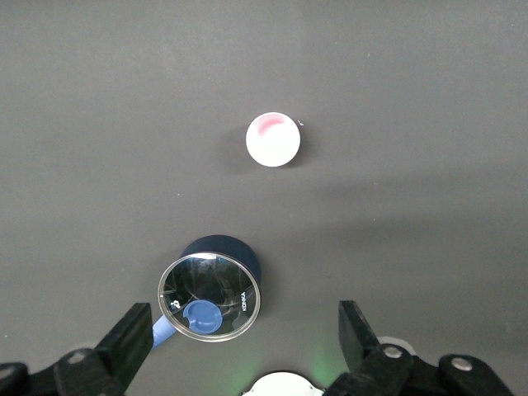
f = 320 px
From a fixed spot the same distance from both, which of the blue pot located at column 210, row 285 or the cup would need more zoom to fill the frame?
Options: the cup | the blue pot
the cup
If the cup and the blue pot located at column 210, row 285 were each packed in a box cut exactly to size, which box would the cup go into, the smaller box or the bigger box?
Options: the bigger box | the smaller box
the smaller box
